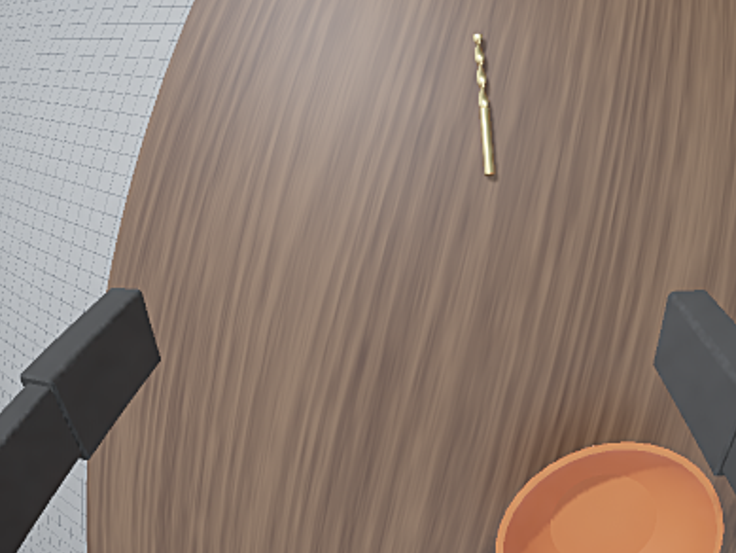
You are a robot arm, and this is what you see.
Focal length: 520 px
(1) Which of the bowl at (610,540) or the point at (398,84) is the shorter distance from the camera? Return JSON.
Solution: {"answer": "bowl at (610,540)"}
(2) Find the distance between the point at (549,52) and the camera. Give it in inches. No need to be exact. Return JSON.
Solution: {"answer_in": 9}
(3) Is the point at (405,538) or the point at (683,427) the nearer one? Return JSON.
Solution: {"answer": "point at (683,427)"}
